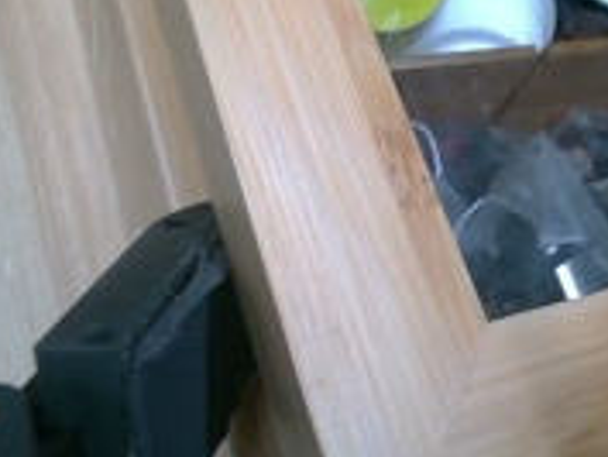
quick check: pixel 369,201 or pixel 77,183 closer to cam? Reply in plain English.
For pixel 369,201 versus pixel 77,183, closer to the camera is pixel 369,201.
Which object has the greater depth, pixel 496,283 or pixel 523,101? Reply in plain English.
Out of pixel 496,283 and pixel 523,101, the one further from the camera is pixel 523,101.
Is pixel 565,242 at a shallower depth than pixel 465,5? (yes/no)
Yes.
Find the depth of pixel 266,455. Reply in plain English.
From the viewpoint of this photo, pixel 266,455 is 9.0 centimetres away.
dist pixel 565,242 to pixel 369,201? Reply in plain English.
Taking depth into account, pixel 565,242 and pixel 369,201 are 6.9 centimetres apart.
